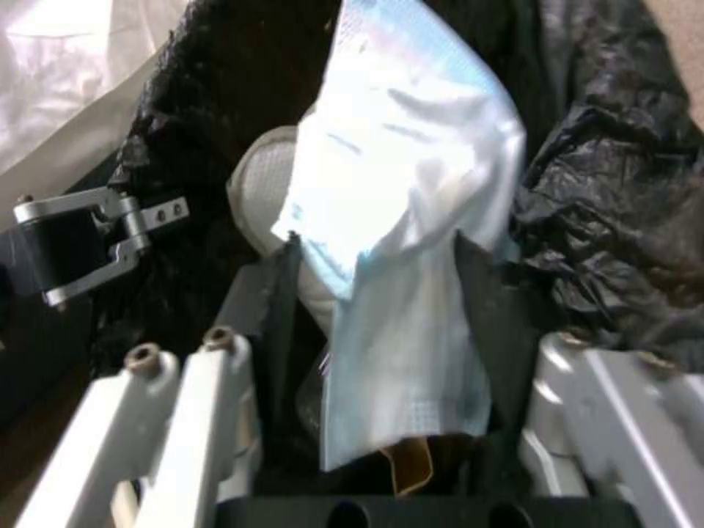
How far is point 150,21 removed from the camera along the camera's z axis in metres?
0.37

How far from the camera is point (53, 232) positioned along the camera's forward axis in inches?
7.22

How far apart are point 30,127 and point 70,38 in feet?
0.27

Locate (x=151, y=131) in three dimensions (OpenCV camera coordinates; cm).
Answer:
(-12.9, -6.5, 22.9)

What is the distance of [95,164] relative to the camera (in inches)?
17.35

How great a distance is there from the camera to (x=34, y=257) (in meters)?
0.18

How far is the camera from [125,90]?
1.293ft

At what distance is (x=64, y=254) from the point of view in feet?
0.62

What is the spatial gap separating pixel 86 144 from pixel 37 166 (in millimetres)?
50

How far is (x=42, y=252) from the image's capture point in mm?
181

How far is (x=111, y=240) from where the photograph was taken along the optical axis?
21.1cm

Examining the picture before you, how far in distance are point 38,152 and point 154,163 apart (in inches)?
10.18

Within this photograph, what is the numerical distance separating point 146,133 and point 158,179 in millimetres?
23

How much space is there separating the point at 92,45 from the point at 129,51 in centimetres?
3.2

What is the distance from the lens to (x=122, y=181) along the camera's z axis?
8.74 inches

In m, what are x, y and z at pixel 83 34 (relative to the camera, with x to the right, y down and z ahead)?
(-0.270, -0.175, 0.358)

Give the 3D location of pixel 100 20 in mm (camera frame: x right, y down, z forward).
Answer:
(-253, -185, 358)

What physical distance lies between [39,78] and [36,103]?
20 millimetres
